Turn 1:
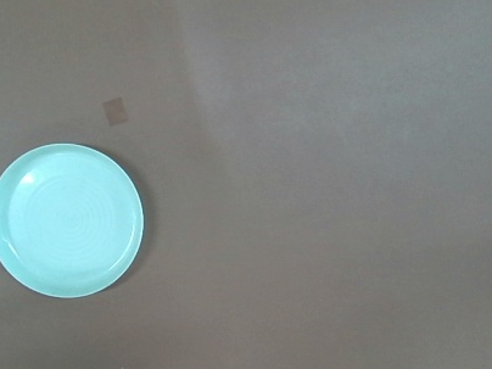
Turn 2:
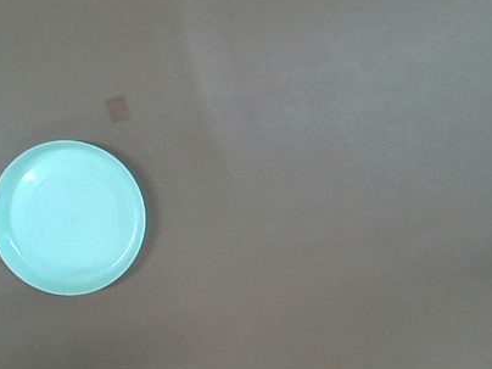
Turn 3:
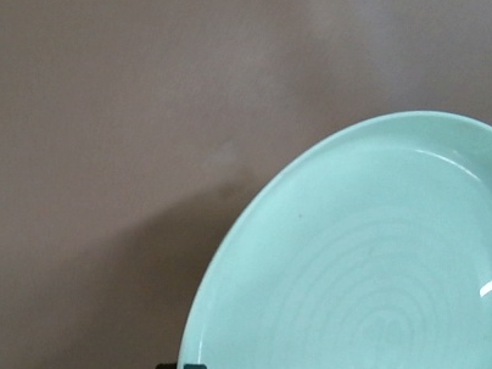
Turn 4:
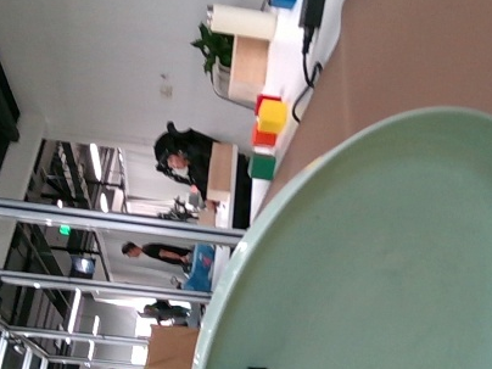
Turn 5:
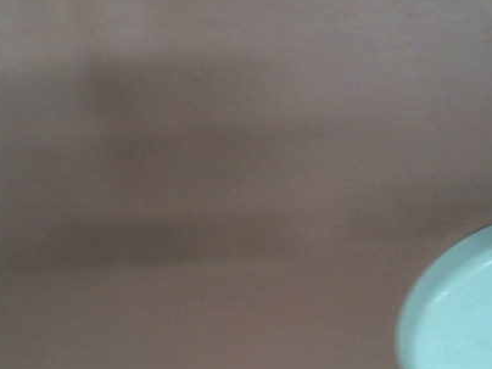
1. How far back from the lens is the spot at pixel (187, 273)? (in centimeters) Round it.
33 centimeters
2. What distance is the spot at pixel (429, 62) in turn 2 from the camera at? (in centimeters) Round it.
59 centimeters
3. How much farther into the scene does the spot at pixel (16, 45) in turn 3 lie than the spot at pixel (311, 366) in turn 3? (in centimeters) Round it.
7 centimeters
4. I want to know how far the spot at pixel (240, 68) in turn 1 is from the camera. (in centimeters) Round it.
58 centimeters
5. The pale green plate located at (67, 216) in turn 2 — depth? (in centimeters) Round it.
56 centimeters
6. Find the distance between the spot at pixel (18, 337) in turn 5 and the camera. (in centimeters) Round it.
35 centimeters
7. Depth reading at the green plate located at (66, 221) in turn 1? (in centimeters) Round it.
56 centimeters
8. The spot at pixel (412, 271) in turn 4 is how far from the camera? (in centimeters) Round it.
18 centimeters
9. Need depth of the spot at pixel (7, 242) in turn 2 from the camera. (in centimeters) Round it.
55 centimeters
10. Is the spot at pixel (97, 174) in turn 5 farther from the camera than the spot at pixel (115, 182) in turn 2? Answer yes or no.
no
